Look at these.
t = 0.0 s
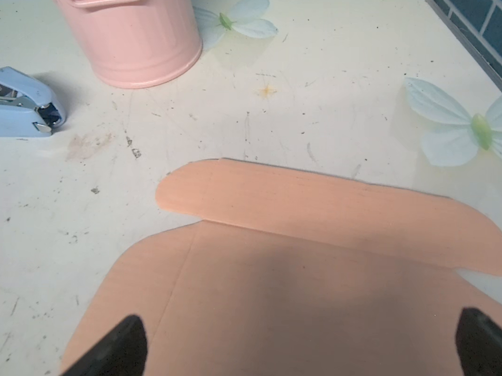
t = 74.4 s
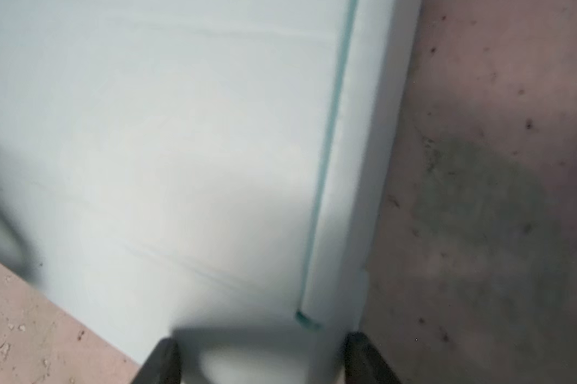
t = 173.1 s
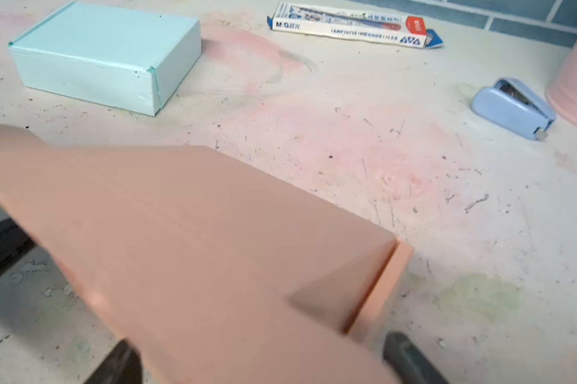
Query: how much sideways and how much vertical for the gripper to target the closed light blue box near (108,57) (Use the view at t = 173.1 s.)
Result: 13.0 cm left and 0.3 cm up.
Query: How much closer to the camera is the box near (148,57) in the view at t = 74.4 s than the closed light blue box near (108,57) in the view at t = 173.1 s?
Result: 24.9 cm.
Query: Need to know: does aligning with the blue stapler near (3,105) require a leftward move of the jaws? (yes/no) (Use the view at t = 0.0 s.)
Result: Yes.
